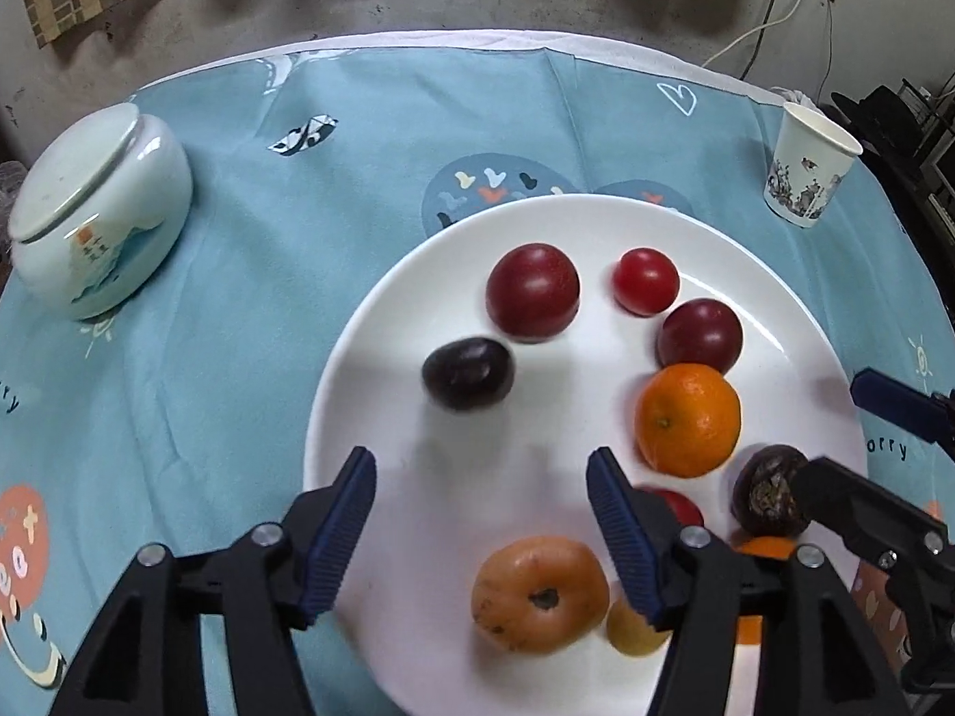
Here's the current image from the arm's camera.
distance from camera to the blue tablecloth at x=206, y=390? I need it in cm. 16.4 cm
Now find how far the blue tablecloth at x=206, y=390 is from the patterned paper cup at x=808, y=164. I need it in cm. 39.2 cm
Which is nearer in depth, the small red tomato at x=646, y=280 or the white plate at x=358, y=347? the white plate
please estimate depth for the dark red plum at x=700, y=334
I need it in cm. 15.9 cm
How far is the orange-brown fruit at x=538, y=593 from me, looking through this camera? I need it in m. 0.113 m
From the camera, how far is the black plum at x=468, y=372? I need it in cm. 15.0 cm
